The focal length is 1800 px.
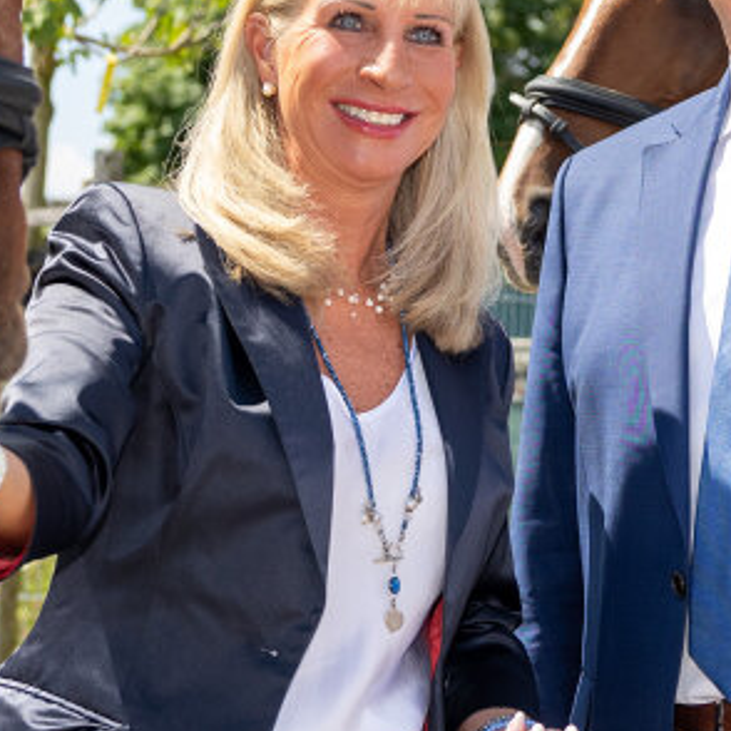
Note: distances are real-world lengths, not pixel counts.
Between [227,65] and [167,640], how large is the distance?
0.98 metres

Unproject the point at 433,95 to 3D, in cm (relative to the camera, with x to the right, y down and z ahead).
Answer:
(11, -44, 290)

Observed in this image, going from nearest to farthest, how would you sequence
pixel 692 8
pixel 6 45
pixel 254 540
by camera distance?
pixel 6 45, pixel 254 540, pixel 692 8

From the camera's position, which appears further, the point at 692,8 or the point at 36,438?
the point at 692,8

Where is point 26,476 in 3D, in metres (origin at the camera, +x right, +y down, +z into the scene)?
(-0.42, 0.13, 2.28)

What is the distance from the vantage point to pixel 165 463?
2616mm

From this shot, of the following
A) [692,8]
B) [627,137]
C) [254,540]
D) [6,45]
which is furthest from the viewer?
[692,8]

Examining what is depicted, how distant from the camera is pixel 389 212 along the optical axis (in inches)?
123

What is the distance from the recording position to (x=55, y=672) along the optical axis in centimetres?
259

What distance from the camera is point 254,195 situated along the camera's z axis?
2.84m

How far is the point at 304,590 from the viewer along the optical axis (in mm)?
2605

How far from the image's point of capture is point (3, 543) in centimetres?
230

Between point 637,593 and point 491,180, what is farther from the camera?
point 491,180

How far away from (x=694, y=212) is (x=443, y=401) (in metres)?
0.50

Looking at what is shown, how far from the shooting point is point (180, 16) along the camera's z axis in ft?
24.8

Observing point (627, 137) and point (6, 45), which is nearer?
point (6, 45)

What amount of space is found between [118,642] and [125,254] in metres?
0.56

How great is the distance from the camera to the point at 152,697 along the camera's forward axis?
2.55 meters

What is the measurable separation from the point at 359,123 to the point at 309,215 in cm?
17

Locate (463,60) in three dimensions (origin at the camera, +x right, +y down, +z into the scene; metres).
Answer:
(0.17, -0.54, 3.16)

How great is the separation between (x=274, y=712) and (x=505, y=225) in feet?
7.19

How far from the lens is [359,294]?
9.68 ft

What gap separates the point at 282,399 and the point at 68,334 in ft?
1.05
